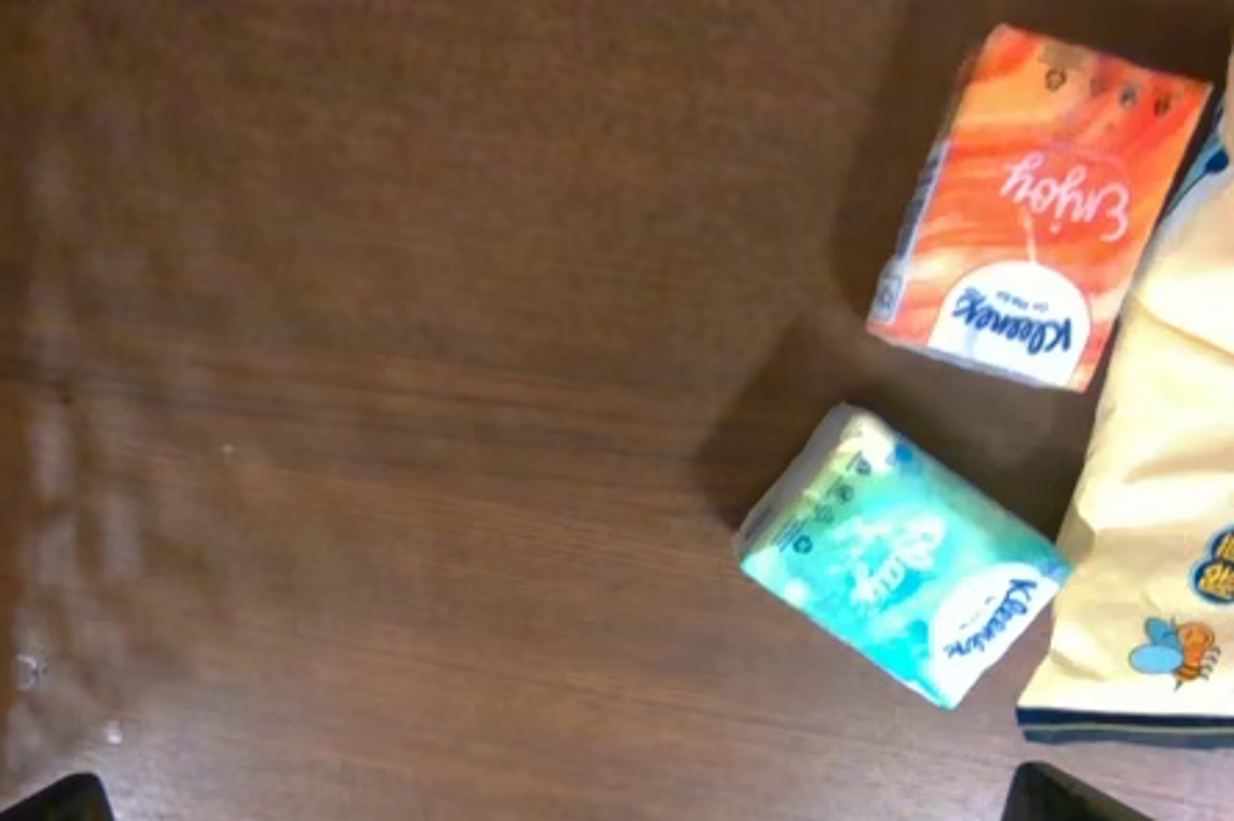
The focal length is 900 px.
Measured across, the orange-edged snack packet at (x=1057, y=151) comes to 0.055 meters.
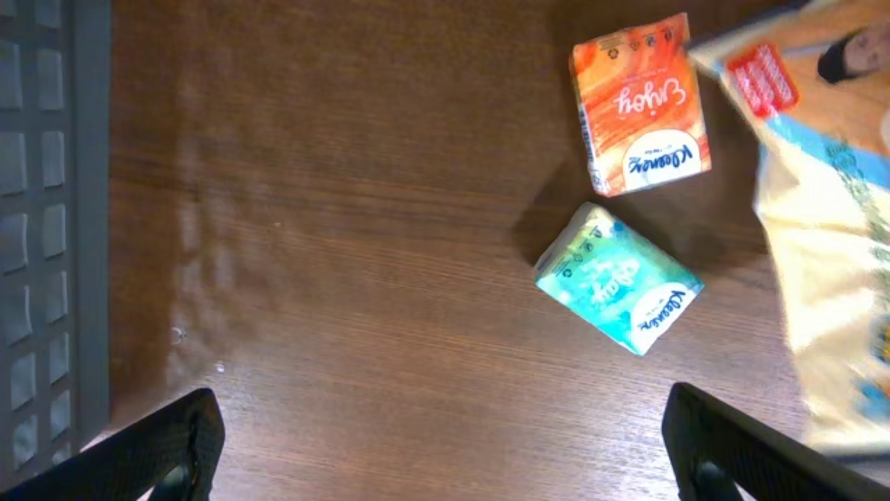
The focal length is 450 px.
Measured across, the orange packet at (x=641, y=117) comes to 0.054 meters.
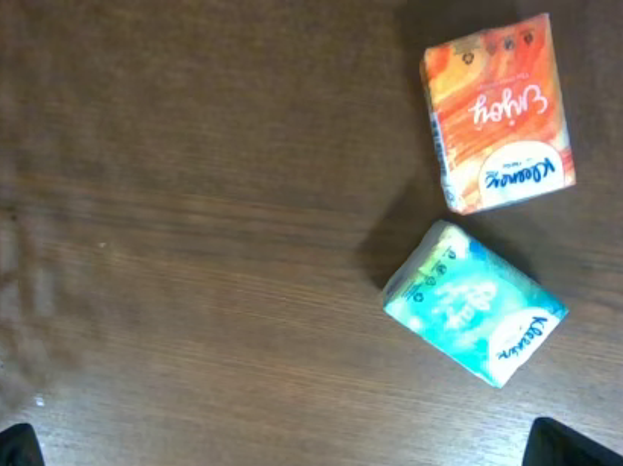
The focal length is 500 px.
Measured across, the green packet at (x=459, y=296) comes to 0.052 meters.
